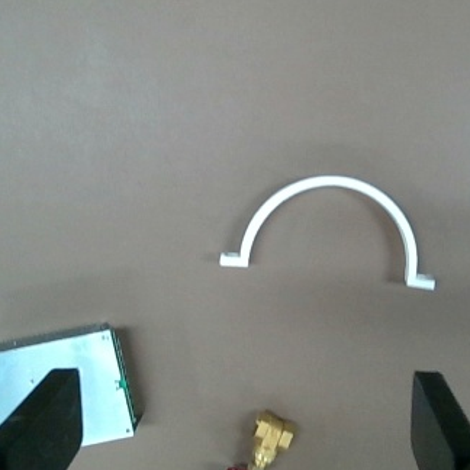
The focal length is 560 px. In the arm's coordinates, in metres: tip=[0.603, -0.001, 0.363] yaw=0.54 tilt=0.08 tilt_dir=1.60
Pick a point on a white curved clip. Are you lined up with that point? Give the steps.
White curved clip: at (240, 258)
Spot straight below the gripper: (257, 246)
Offset right in the picture ≈ -0.015 m
Offset up in the picture ≈ -0.008 m
Picture right, in the arm's axes = (cos(yaw), sin(yaw)) = (cos(0.54), sin(0.54)) = (0.858, 0.514)
Picture up, in the arm's axes = (-sin(yaw), cos(yaw)) = (-0.514, 0.858)
Move = offset right × picture right + offset up × picture up = -0.015 × (0.858, 0.514) + (-0.008) × (-0.514, 0.858) = (-0.009, -0.015) m
Goal = tip + move = (0.603, -0.001) + (-0.009, -0.015) = (0.594, -0.016) m
Length of the move = √((-0.009)² + (-0.015)²) = 0.017 m
Lined up (within 0.02 m)? 0.017 < 0.02, so yes
